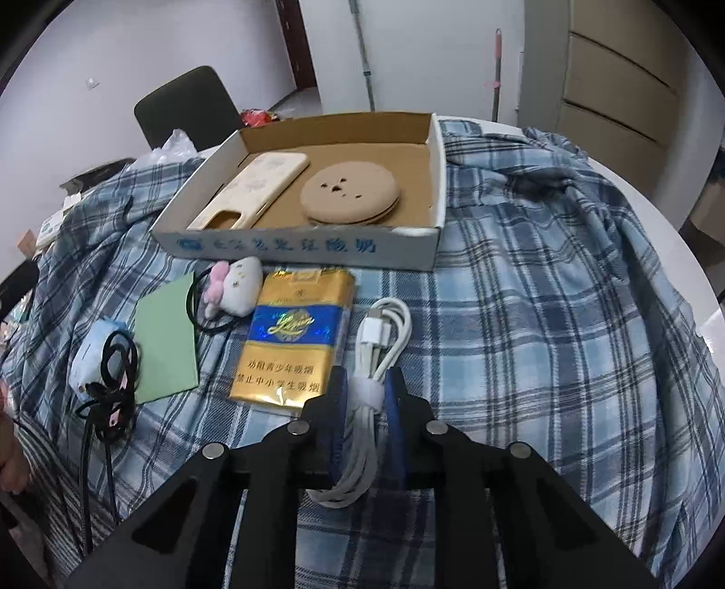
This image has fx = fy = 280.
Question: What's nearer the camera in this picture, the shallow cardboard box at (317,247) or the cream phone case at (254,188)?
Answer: The closer one is the shallow cardboard box.

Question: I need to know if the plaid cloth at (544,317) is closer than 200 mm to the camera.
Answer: yes

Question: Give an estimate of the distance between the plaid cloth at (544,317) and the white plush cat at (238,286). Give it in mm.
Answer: Estimated: 193 mm.

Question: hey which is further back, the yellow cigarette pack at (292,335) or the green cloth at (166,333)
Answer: the green cloth

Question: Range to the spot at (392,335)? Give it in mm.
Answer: The depth is 152 mm.

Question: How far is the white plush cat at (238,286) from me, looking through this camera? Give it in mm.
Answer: Depth: 161 mm.

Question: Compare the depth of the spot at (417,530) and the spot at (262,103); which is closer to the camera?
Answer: The spot at (417,530), by the look of it.

